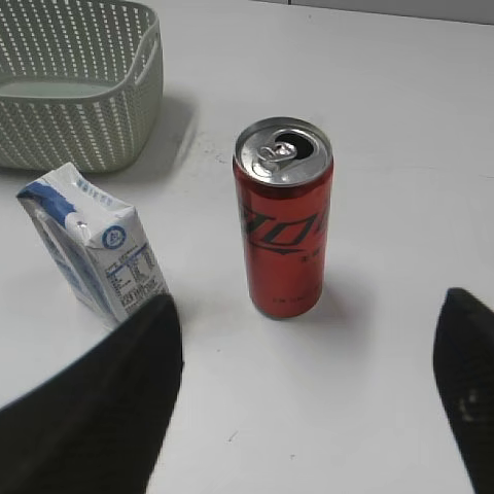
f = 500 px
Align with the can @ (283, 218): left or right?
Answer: left
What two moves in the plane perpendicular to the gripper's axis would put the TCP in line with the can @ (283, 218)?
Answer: left 1.2 centimeters, then down 2.9 centimeters
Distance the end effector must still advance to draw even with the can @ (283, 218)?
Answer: 13.8 centimeters
